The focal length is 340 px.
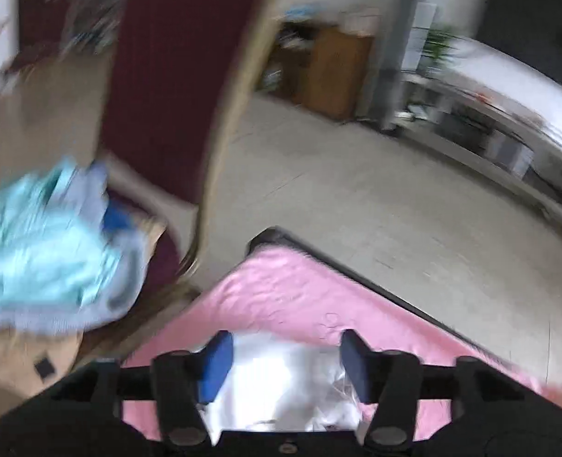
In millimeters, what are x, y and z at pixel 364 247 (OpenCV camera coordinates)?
(304, 67, 1248)

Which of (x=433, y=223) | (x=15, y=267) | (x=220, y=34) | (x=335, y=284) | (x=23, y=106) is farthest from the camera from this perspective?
(x=23, y=106)

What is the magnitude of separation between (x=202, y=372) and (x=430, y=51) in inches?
88.48

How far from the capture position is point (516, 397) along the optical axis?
61mm

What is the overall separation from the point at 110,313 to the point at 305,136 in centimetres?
173.5

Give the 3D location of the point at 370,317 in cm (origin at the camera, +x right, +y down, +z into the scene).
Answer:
(14.0, 13.8, 51.7)

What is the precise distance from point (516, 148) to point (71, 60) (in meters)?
4.031

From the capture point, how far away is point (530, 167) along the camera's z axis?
1.783 m

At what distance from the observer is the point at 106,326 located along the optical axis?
396mm

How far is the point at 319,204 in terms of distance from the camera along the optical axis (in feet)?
4.644

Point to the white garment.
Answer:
(282, 380)

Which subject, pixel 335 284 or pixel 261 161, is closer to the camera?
pixel 335 284

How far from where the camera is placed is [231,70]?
16.57 inches

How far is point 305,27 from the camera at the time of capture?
202.0cm

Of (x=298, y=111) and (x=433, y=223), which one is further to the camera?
(x=298, y=111)

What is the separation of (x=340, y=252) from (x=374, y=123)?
4.300 ft

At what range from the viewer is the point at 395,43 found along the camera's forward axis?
71.07 inches

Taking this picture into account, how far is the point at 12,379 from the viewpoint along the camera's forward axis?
0.294 metres
